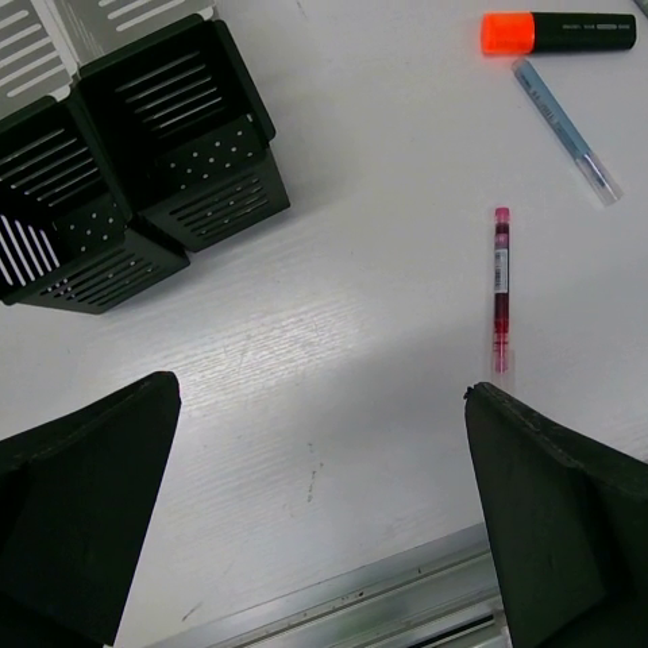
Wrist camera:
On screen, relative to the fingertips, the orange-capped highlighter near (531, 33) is higher.
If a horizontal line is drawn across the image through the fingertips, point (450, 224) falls above it.
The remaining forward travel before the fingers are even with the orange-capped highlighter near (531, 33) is 30.1 centimeters.
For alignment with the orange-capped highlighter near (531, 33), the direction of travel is right.
